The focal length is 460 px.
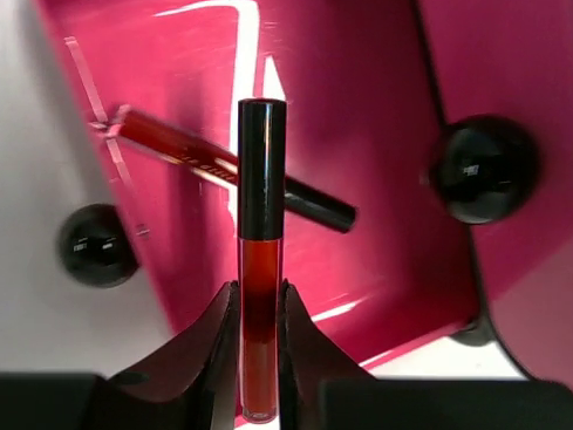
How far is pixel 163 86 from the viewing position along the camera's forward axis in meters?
0.176

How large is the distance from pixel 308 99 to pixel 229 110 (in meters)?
0.034

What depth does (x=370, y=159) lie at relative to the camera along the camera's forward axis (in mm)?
206

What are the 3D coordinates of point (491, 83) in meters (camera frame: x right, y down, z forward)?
(0.056, -0.036, 0.128)

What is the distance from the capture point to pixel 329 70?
194 millimetres

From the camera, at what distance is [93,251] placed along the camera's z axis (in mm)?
154

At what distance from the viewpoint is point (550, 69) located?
0.362ft

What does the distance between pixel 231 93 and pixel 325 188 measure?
5.6cm

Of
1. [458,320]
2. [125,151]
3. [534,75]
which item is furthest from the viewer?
[458,320]

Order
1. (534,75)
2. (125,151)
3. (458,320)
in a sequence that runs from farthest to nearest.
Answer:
(458,320), (125,151), (534,75)

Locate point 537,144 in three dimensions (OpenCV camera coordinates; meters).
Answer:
(0.066, -0.018, 0.122)

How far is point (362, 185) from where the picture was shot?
8.15 inches

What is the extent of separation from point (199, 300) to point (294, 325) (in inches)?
3.88

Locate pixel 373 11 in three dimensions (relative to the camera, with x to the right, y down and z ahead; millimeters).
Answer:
(35, -83, 192)

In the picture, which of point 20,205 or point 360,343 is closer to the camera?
point 20,205

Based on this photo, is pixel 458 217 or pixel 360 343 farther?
pixel 360 343

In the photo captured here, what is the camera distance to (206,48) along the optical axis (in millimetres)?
179

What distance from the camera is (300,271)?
205mm

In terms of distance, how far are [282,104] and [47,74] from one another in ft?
0.326

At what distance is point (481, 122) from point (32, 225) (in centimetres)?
16.1

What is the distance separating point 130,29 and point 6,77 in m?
0.047

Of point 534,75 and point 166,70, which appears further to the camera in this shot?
point 166,70

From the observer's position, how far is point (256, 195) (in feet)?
0.411
